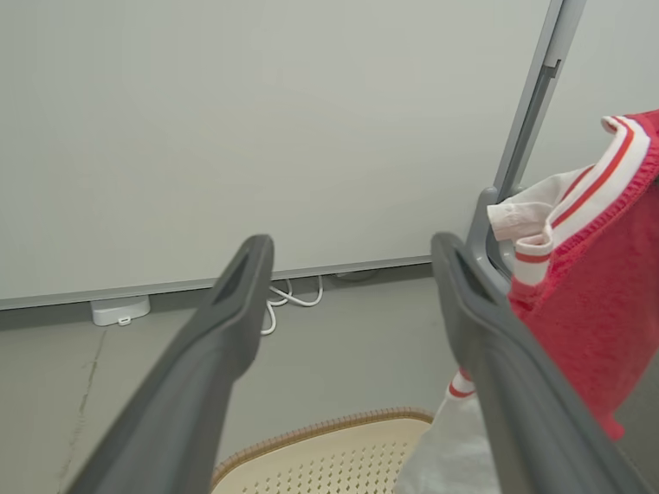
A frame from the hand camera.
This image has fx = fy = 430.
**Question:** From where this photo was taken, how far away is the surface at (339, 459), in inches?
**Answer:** 19.7

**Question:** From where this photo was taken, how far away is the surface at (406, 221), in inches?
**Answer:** 32.7

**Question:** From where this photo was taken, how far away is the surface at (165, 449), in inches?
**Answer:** 2.5

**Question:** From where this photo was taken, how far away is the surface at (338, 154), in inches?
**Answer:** 27.9

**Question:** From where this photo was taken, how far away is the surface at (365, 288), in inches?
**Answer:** 36.1

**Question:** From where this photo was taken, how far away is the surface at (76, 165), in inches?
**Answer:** 24.0

